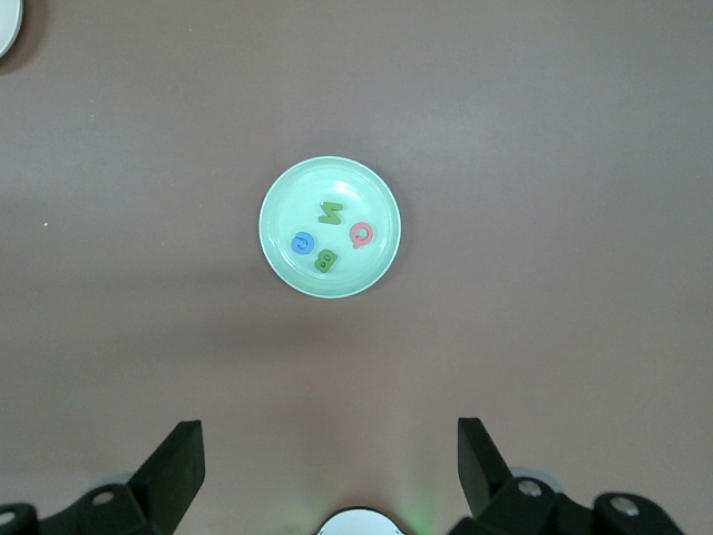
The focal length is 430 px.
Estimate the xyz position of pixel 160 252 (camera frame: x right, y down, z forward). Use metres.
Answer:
(-0.295, -0.025, 0.639)

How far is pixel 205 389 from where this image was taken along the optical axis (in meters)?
0.68

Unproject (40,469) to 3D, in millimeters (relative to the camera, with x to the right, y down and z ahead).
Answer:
(-526, 331, 706)

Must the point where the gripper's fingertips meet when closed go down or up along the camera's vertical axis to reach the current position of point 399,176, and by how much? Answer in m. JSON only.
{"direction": "up", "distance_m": 0.191}

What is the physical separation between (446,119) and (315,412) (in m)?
0.48

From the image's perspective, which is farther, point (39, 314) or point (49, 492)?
point (49, 492)

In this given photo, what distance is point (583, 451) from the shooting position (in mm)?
681

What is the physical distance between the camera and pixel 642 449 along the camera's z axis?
26.72 inches

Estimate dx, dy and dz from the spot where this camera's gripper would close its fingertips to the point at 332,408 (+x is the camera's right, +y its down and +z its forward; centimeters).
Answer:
(-3.1, 15.9, 51.3)

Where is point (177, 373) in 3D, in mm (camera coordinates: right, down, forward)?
(-284, 164, 672)

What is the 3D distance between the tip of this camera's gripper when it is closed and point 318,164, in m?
0.48

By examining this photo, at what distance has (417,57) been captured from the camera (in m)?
0.58

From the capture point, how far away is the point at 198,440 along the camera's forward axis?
0.476ft

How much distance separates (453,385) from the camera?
0.67 meters

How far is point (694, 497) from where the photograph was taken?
0.69 m

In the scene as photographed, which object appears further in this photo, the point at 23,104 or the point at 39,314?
the point at 39,314

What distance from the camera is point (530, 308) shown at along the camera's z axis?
642 millimetres

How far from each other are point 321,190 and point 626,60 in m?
0.45

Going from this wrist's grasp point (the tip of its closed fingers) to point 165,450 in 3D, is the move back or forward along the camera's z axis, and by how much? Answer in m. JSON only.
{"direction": "back", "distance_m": 0.038}

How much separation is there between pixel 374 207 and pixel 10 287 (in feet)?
1.87

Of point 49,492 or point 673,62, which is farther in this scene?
point 49,492

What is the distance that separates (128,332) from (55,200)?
0.22 meters

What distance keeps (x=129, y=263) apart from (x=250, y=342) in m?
0.21

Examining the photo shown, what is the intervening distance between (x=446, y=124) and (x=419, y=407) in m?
0.42

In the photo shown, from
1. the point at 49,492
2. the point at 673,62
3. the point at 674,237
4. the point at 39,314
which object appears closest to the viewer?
the point at 673,62

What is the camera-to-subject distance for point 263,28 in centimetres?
58.2

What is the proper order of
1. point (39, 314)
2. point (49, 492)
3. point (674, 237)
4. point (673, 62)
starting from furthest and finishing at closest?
point (49, 492) → point (39, 314) → point (674, 237) → point (673, 62)
